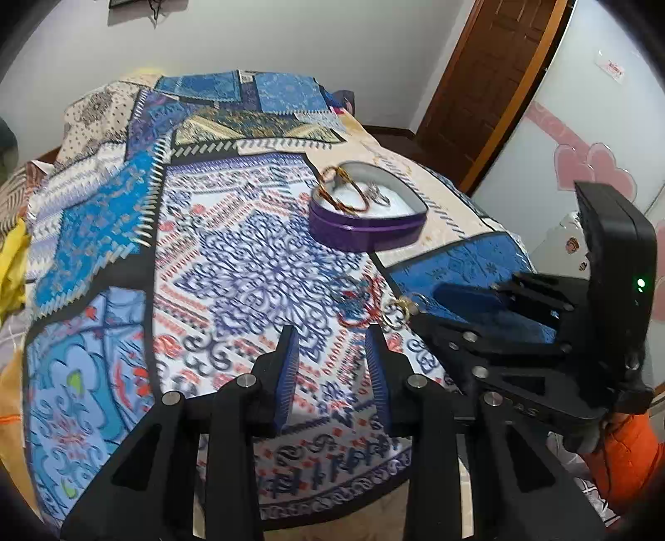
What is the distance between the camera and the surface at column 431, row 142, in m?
Close to 1.861 m.
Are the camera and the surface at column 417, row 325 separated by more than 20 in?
No.
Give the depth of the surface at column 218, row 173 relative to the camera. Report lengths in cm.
Roughly 24.1 cm.
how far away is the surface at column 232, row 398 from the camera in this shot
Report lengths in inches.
Around 2.7 in.
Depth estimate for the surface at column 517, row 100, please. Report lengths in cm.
Maybe 71.4 cm.
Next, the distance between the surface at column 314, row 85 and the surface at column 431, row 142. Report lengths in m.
That's roughly 1.596 m.
